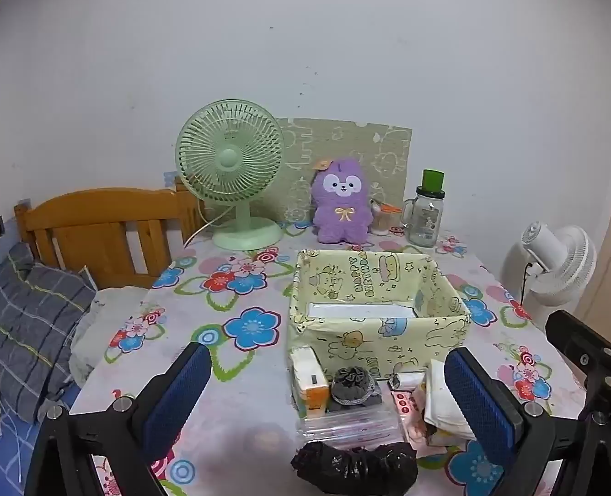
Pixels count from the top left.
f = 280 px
**Question:** Distance from camera to the point at [242, 191]: does it exceed 0.9 m? Yes or no?
**Answer:** No.

**Question:** i need the depth for the point at [301, 431]
[metres]
**Answer:** Approximately 0.240 m.

**Question:** The point at [95, 253] and the point at [426, 207]: which one is nearer to the camera?
**Answer:** The point at [426, 207].

**Question:** What distance separates the point at [417, 32] from the camera in metres?
**Answer:** Approximately 0.546 m.

